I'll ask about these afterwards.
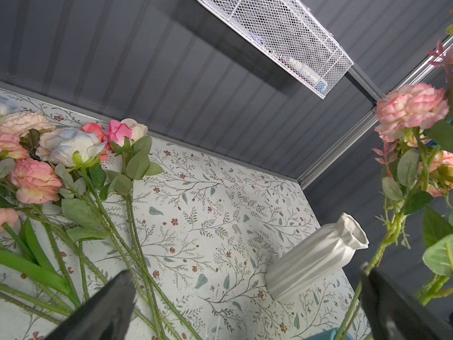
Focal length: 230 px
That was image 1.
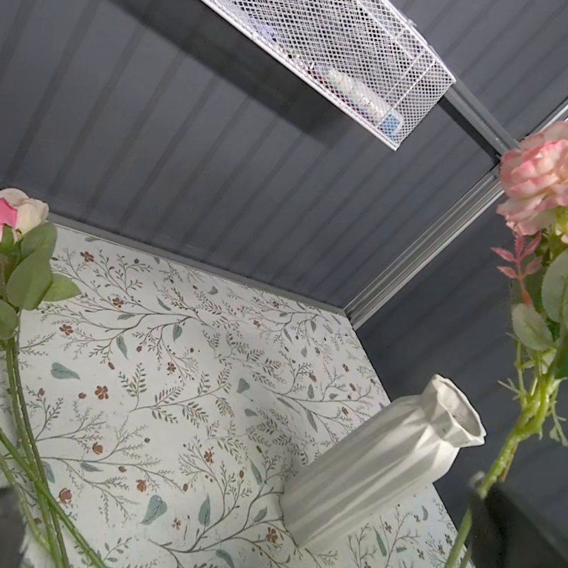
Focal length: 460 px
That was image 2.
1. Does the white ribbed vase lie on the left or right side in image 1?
right
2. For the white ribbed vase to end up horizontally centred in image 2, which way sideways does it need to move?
left
